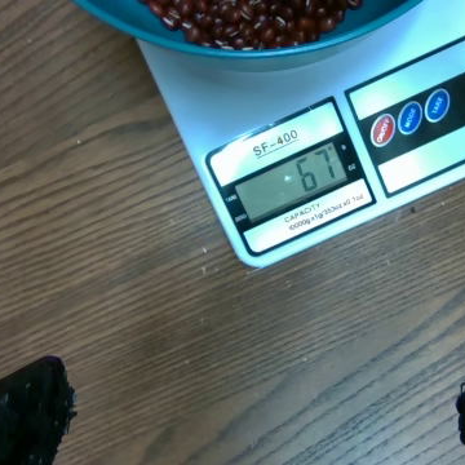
**Am I to the right of the scale at pixel (323, 141), meaning I should slide left?
[A] Yes
[B] No**
B

**how far is the scale at pixel (323, 141) in front of gripper along the direction its pointing
[A] 213 mm
[B] 79 mm
[C] 130 mm
[D] 350 mm**
C

